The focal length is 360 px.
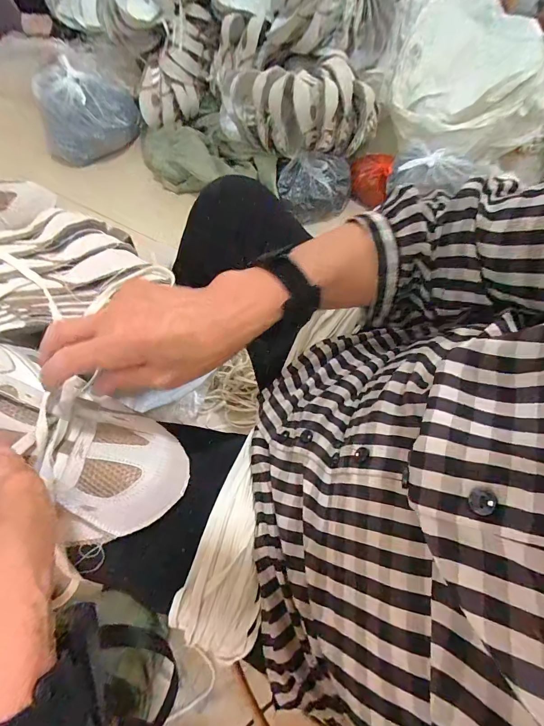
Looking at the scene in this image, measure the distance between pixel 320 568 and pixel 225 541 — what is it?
3.59 inches

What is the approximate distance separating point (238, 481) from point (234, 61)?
4.164ft

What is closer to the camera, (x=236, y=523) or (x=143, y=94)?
(x=236, y=523)

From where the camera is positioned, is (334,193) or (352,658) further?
(334,193)

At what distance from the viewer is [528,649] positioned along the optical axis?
131 millimetres

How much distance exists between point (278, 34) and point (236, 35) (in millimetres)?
182

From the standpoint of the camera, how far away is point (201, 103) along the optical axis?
3.807 ft

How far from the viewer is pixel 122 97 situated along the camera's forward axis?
3.640 feet

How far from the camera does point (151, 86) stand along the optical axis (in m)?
1.085

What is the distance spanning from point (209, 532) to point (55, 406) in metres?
0.165

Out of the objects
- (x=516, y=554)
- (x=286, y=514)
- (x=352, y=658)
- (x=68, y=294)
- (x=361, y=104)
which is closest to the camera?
(x=516, y=554)

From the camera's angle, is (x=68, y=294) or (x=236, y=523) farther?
(x=68, y=294)

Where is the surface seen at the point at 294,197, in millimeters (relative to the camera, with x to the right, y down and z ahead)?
(65, -469, 1011)

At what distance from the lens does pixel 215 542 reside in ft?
0.991

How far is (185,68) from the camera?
3.585 ft

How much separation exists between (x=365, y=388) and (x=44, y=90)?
1450mm

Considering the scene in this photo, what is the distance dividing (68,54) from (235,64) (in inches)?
21.13

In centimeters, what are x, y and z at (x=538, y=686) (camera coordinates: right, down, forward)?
(9.3, 11.2, 12.4)

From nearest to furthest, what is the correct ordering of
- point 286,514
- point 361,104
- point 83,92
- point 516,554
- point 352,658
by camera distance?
point 516,554, point 352,658, point 286,514, point 361,104, point 83,92

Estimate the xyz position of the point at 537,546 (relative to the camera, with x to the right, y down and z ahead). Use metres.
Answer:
(0.106, 0.073, 0.143)

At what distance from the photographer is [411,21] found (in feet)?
3.233

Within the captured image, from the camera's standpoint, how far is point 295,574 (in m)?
0.271

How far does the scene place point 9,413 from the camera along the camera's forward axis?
0.903 ft
